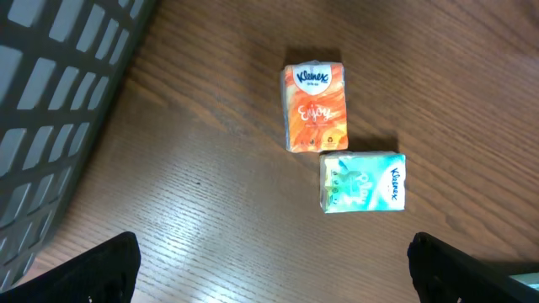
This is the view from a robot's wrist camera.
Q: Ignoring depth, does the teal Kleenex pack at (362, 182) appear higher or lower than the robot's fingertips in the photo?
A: higher
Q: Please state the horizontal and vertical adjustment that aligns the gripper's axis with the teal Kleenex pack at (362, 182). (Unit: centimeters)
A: 7.9 cm to the right and 5.5 cm down
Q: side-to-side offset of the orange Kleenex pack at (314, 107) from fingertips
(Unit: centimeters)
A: 3.7 cm to the right
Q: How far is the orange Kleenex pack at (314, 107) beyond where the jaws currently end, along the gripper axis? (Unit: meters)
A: 0.154 m
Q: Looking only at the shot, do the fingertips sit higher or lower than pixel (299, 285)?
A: higher
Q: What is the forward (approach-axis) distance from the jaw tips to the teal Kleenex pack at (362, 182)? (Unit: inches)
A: 5.1 in
